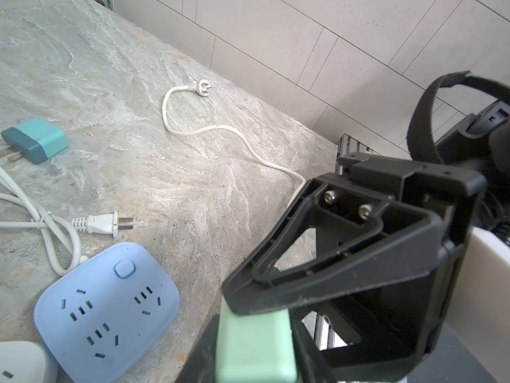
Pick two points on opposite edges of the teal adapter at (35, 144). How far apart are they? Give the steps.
Real size: about 5.0 cm
Edge pixels: (27, 121), (42, 161)
Size in the image = sqrt((42 - 27)^2 + (161 - 121)^2) = 43 px
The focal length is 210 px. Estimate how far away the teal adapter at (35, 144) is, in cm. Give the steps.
Depth = focal length * real size / size in the image = 210 * 5.0 / 43 = 24.4 cm
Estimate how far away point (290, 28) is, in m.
0.49
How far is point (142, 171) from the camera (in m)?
0.32
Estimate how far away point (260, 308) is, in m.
0.08
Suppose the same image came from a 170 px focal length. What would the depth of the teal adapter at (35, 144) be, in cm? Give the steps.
Depth = focal length * real size / size in the image = 170 * 5.0 / 43 = 19.8 cm
